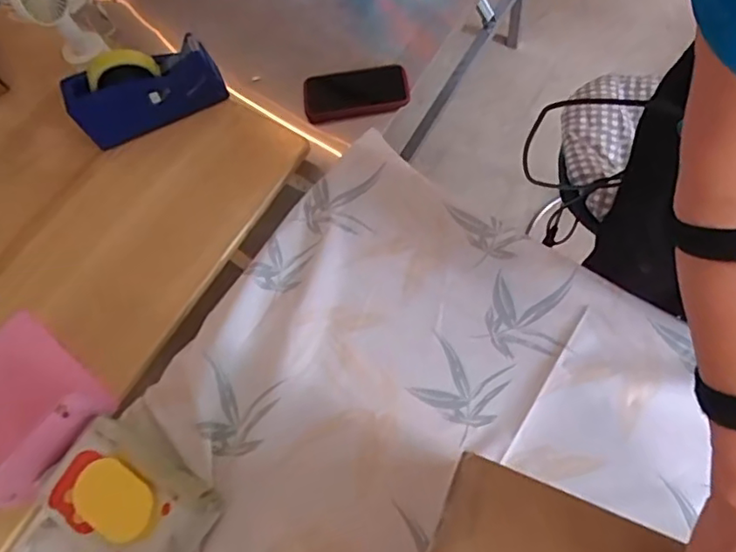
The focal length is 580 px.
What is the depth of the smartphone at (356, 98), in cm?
95.2
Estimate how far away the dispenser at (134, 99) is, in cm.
84.1
